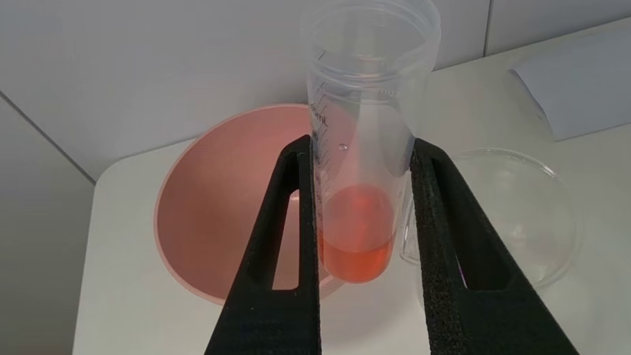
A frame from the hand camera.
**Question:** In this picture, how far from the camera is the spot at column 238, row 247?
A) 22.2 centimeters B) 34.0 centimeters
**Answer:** B)

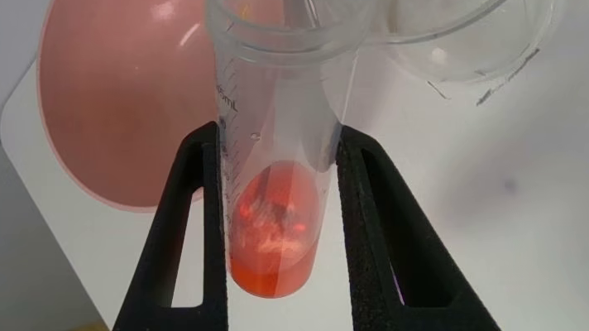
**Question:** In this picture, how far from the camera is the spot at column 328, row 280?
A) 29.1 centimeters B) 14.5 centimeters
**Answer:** A)

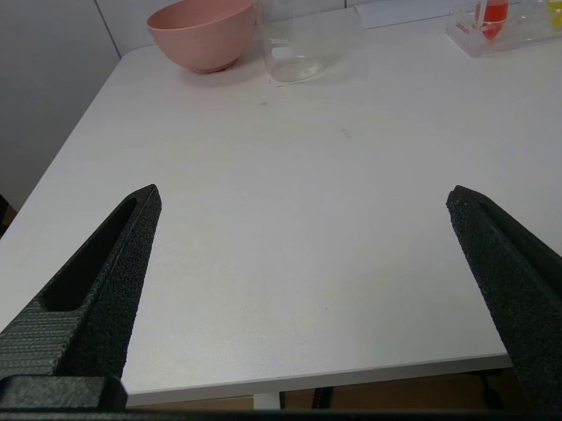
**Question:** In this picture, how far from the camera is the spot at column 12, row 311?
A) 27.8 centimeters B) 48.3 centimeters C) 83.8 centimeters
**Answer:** A)

